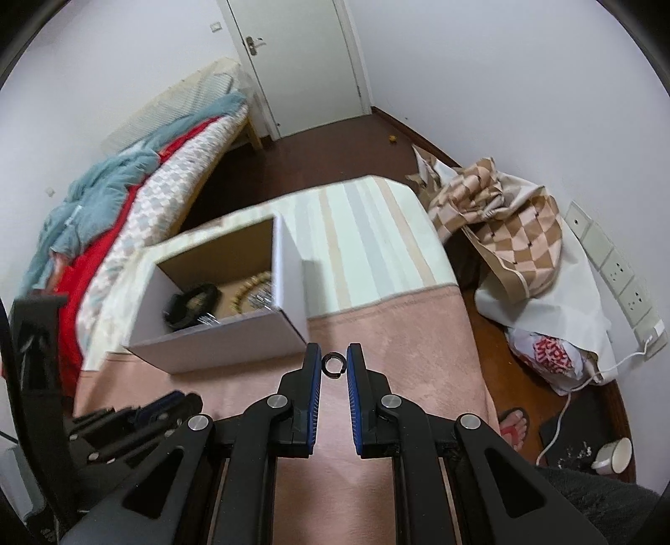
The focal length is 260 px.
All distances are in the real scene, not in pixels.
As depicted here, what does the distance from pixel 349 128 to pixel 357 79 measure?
0.512m

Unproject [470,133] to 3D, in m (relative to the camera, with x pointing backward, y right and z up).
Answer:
(-0.805, 0.551, 0.609)

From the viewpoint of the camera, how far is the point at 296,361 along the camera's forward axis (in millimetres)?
221

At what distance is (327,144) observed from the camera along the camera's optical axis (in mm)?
1637

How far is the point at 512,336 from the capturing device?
20.26 inches

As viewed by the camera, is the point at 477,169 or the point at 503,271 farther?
the point at 477,169

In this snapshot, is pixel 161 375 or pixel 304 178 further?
pixel 304 178

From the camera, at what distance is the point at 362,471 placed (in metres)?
0.151

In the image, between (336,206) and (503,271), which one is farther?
(503,271)

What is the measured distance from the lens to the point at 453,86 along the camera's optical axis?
73.1 centimetres

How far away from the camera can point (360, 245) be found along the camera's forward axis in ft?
0.948

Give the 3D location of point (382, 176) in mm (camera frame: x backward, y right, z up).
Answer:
(-1211, 250, 548)

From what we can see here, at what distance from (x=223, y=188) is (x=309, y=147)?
684 mm

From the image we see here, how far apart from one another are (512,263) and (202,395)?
60.7cm

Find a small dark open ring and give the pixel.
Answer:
(333, 366)

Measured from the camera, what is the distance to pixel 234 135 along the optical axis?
4.272ft

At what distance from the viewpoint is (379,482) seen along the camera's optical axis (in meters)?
0.143

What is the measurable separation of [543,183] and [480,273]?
0.351m
